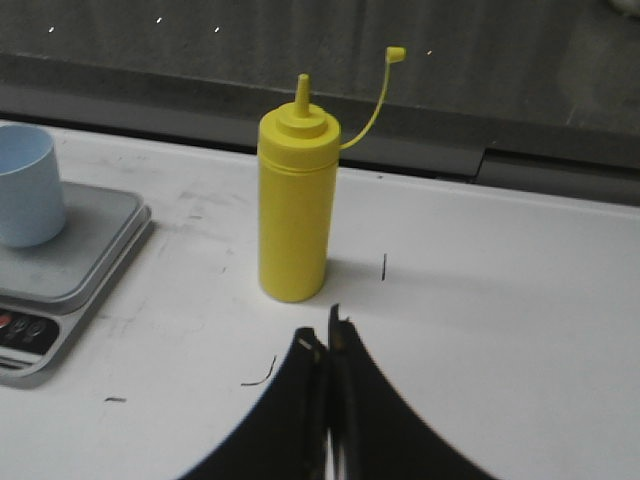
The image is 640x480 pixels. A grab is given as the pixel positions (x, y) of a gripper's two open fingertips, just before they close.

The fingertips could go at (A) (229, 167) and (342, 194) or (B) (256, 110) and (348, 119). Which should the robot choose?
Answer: B

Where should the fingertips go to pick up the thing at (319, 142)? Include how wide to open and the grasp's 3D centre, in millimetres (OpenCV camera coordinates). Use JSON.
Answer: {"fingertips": [[246, 109], [358, 128]], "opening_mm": 84, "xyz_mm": [-11, -80, 360]}

